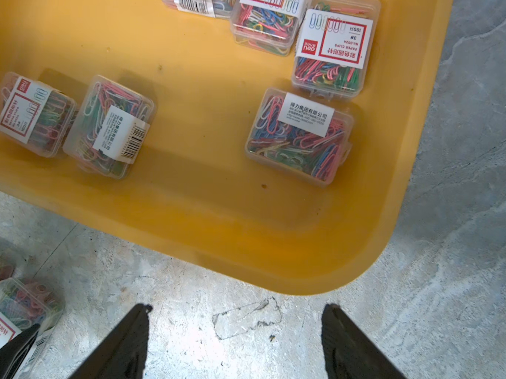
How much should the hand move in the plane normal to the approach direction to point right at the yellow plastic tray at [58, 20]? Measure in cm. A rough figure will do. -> Left by 17 centimeters / up by 11 centimeters
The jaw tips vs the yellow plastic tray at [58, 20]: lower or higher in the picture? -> Lower
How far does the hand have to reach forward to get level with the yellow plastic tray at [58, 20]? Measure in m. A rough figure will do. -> 0.22 meters
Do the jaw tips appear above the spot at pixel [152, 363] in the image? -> Yes
